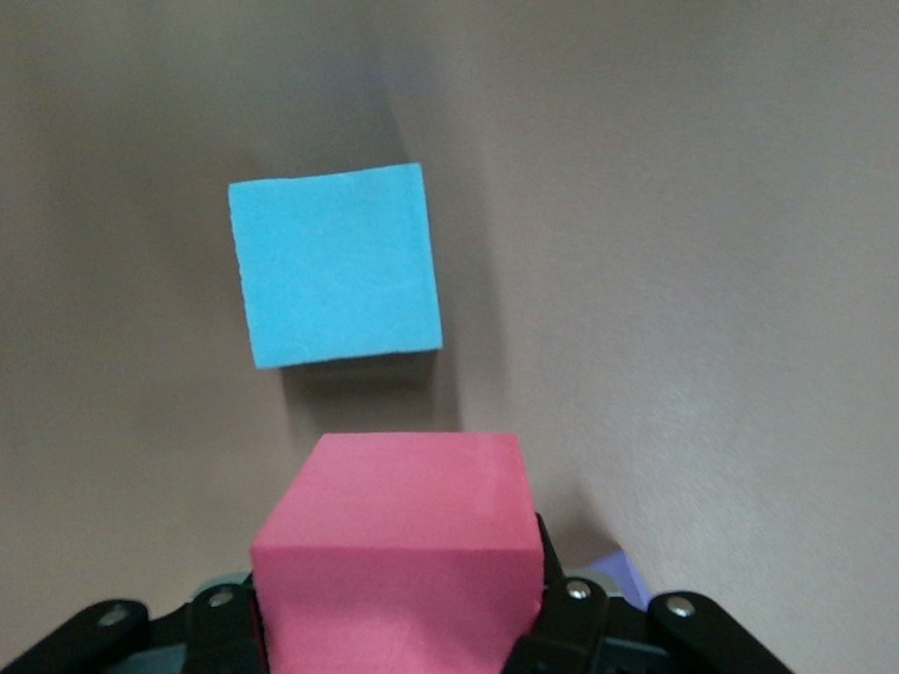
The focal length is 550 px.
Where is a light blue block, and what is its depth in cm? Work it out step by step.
Position in the image: (335, 260)
Edge pixels: (240, 276), (432, 255)
Apparent size = sqrt((432 - 240)^2 + (276 - 255)^2) = 193 px
True size: about 6.0 cm
Distance from the camera = focal length * true size / apparent size = 550 * 6.0 / 193 = 17.1 cm
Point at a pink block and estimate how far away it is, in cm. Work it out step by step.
Position in the image: (398, 555)
Edge pixels: (252, 553), (541, 553)
Apparent size = 541 - 252 = 289 px
True size: about 5.8 cm
Distance from the camera = focal length * true size / apparent size = 550 * 5.8 / 289 = 11.0 cm
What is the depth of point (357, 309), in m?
0.170
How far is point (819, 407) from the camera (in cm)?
22.1
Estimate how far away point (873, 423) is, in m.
0.219
